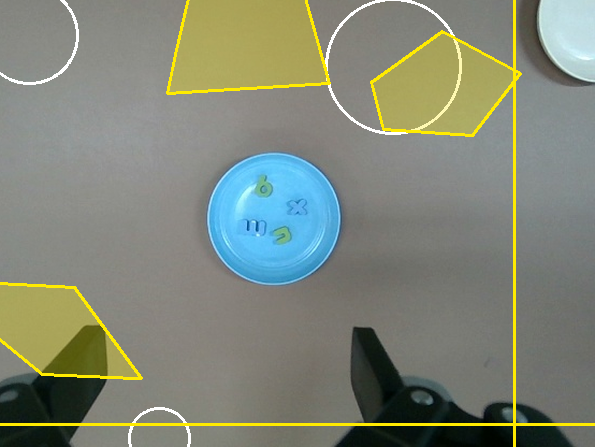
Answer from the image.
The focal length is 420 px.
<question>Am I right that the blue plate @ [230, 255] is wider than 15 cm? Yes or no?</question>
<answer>yes</answer>
